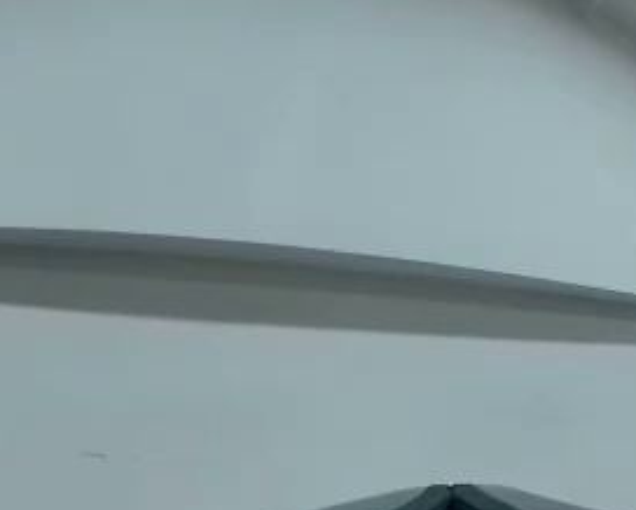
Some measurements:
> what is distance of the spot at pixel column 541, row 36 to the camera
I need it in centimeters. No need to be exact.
Roughly 116 centimetres from the viewpoint.
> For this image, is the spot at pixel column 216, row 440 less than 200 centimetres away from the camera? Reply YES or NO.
YES
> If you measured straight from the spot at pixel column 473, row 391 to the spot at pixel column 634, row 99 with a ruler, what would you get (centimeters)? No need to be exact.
Straight line: 153 centimetres.
